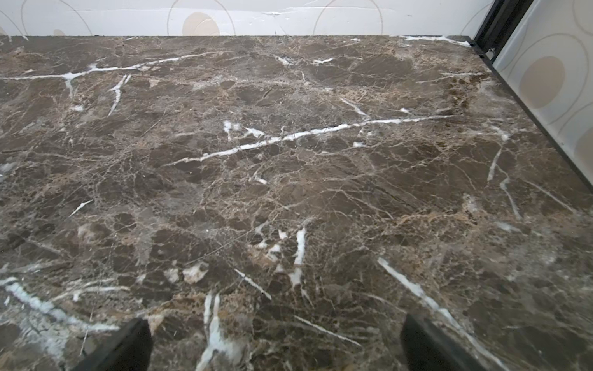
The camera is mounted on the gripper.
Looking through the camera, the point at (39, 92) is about 267 mm away.
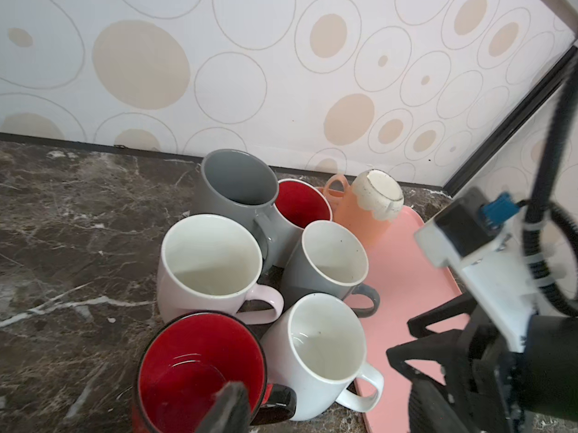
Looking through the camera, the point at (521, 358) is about 170 mm away.
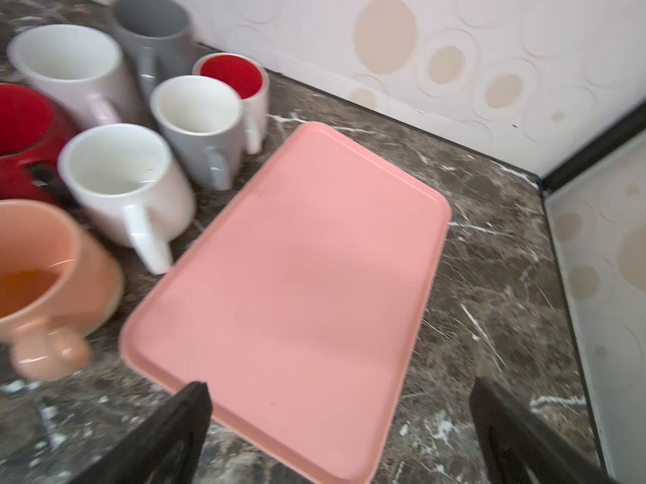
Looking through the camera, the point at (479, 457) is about 280 mm away.
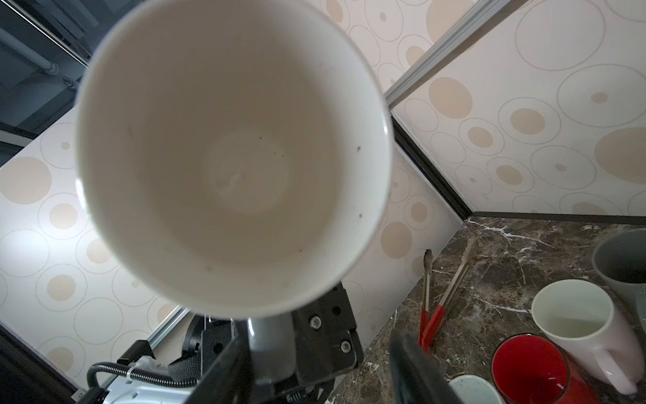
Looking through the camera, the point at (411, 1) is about 494 mm away.
